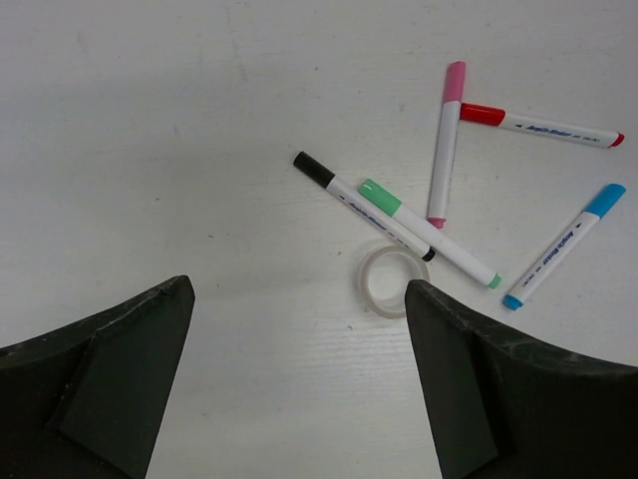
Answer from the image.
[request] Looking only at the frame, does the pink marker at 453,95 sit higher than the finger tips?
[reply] yes
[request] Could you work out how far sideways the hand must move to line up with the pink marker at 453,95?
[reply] right: 10.8 cm
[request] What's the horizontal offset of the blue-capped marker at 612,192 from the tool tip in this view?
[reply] right: 22.9 cm
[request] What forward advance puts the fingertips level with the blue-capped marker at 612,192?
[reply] 13.2 cm
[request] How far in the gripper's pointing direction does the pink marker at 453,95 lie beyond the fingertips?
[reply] 18.3 cm
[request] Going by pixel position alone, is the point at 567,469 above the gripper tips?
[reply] no
